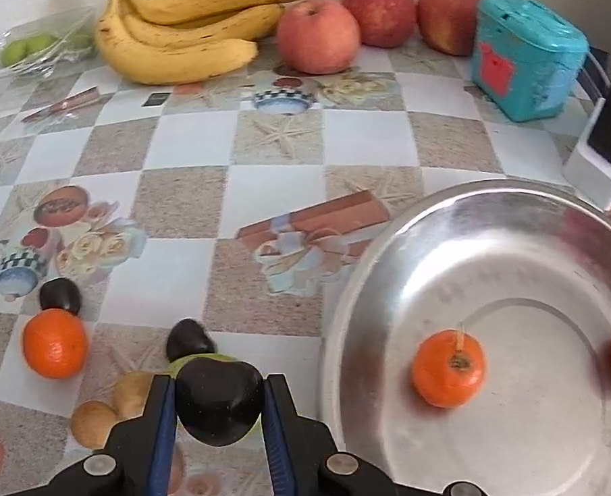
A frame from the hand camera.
Please compute the straight-line distance between the spot at (130, 414) and the spot at (465, 57). Measure in metres. Digits only.

0.418

What distance is the spot at (465, 57) from the camera at in metres? Digits only.

0.367

Tell me the distance from the camera to the spot at (107, 90). Measure in metres. Digits only.

0.363

At what distance from the camera does the spot at (407, 272) appear in metres? Digits only.

0.219

